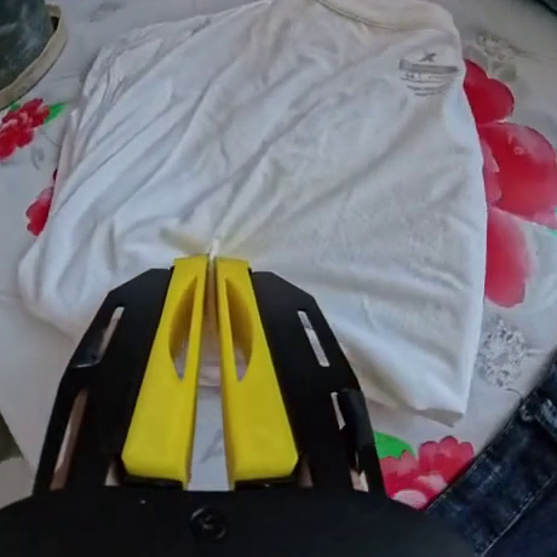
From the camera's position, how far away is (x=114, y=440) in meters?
0.061

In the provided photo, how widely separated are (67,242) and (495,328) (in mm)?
255

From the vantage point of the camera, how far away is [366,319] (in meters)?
0.168

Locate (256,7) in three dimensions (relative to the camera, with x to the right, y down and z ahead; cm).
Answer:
(-0.9, -21.7, 22.3)

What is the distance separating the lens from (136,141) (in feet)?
0.676

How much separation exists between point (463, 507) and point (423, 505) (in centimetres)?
2.4

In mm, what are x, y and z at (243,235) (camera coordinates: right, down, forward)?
(-18, -23, 183)

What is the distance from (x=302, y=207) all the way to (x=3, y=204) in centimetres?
26.1

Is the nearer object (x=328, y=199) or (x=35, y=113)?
(x=328, y=199)

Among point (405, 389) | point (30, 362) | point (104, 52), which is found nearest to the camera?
point (405, 389)

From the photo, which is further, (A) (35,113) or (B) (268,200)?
(A) (35,113)

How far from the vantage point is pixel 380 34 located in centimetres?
20.7

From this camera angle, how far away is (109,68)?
231mm

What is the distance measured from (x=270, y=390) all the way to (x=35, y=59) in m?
0.413

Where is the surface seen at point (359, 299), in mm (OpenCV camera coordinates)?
(41, 11, 171)

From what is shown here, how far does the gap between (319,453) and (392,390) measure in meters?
0.101

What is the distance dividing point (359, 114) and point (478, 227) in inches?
3.82

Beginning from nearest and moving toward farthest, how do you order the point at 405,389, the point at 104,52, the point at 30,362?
the point at 405,389 < the point at 30,362 < the point at 104,52

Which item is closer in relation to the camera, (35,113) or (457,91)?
(457,91)

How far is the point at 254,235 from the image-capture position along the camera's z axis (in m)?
0.182

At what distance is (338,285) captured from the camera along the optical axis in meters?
0.174

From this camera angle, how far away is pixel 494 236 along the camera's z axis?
0.599ft

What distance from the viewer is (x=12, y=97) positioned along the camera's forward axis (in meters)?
0.269
